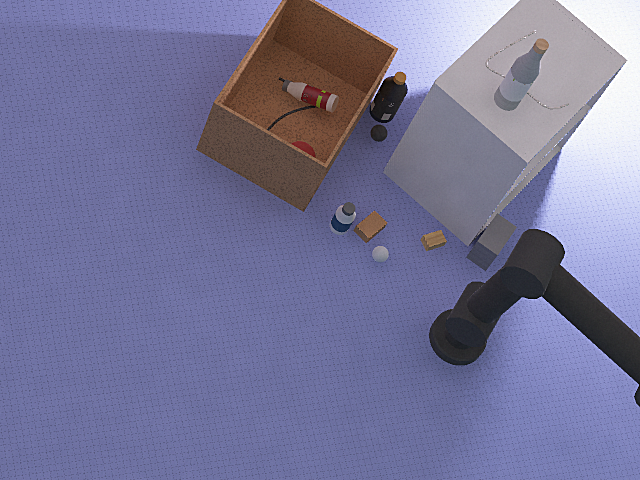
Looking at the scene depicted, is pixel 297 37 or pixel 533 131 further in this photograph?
pixel 297 37

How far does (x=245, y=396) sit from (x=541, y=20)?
1.121 meters

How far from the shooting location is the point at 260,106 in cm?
428.2

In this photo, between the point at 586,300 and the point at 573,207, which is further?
the point at 573,207

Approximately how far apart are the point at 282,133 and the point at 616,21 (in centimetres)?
104.3

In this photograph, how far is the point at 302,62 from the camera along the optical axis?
14.347 ft

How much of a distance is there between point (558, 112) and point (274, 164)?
670 mm

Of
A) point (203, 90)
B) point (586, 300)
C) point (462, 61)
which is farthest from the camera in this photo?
point (203, 90)

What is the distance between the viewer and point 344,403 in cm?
397.7

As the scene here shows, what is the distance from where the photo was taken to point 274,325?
4.023 m

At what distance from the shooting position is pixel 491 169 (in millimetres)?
3992

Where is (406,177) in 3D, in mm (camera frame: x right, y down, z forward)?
(211, -152, 4236)

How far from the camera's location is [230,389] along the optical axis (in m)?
3.922

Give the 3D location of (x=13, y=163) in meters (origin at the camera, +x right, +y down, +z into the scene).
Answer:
(-0.713, -0.178, 4.045)

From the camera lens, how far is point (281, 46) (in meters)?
4.379

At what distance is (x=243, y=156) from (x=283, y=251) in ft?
0.800

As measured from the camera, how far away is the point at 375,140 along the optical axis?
4.306m
